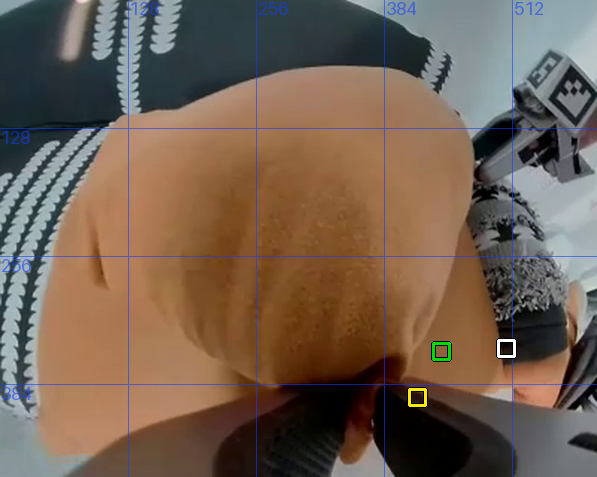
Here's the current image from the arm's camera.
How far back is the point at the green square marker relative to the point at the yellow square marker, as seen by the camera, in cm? 11.0
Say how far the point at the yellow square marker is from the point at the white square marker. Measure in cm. 24.9
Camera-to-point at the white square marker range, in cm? 17.7
